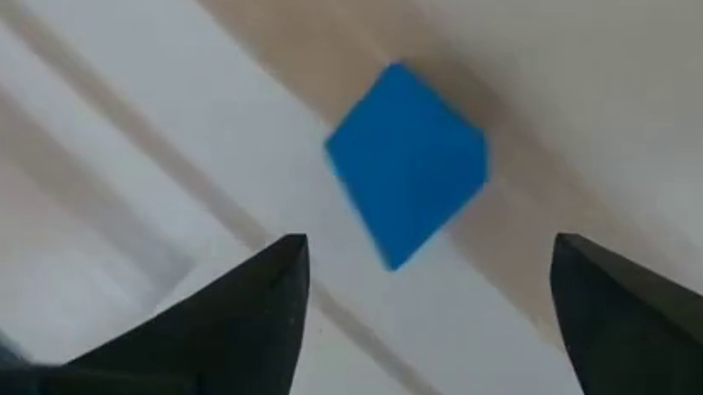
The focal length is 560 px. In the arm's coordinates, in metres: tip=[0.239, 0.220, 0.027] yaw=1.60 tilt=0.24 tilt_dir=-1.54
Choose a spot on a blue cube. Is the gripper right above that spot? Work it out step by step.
Blue cube: at (380, 137)
Going straight down, the gripper lands at: (451, 214)
Gap right in the picture ≈ -0.019 m
Gap up in the picture ≈ 0.017 m
Picture right, in the arm's axes = (cos(yaw), sin(yaw)) = (cos(1.60), sin(1.60)) = (-0.029, 1.000)
Picture up, in the arm's axes = (-sin(yaw), cos(yaw)) = (-1.000, -0.029)
Move = gap right × picture right + gap up × picture up = -0.019 × (-0.029, 1.000) + 0.017 × (-1.000, -0.029) = (-0.016, -0.019) m
Goal = tip + move = (0.239, 0.220) + (-0.016, -0.019) = (0.223, 0.201) m
Length of the move = √((-0.016)² + (-0.019)²) = 0.025 m
Lined up (within 0.02 m)? 0.025 ≥ 0.02, so no
